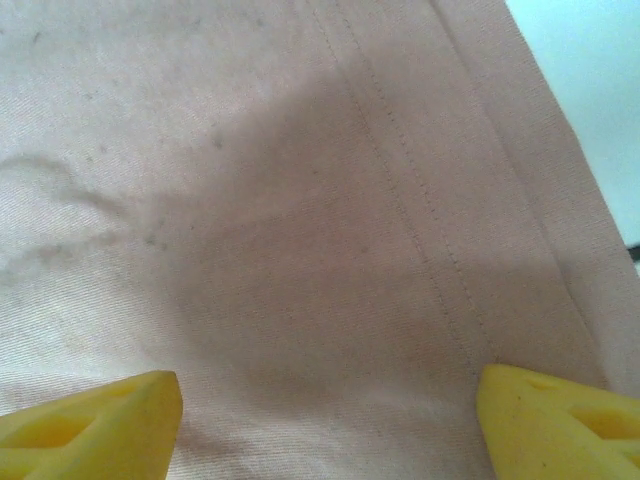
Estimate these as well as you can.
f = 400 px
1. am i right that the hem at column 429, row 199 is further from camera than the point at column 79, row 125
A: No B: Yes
A
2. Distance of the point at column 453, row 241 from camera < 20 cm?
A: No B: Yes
B
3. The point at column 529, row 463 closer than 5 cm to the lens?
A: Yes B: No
B
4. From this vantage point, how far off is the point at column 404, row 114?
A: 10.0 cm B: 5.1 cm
A
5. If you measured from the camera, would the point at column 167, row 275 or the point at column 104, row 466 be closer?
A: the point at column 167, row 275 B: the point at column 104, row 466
B
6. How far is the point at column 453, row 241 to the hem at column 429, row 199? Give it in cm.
1.2 cm
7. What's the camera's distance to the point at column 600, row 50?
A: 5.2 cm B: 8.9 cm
B
